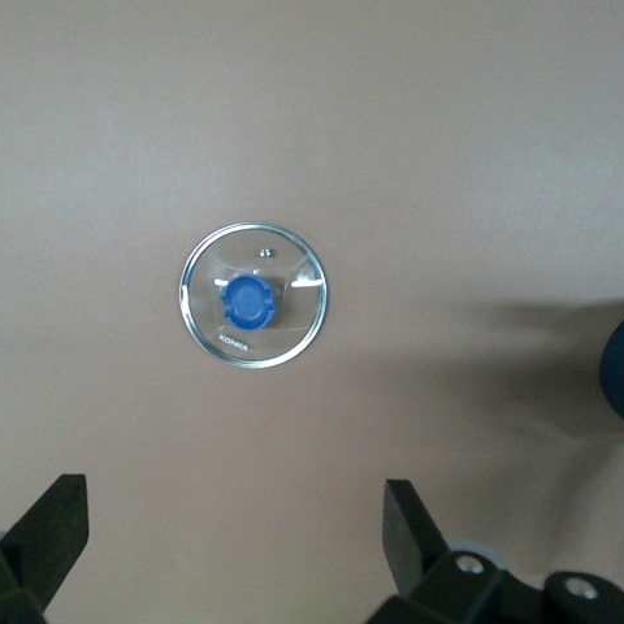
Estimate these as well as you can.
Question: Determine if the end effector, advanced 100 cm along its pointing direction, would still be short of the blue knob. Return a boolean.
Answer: False

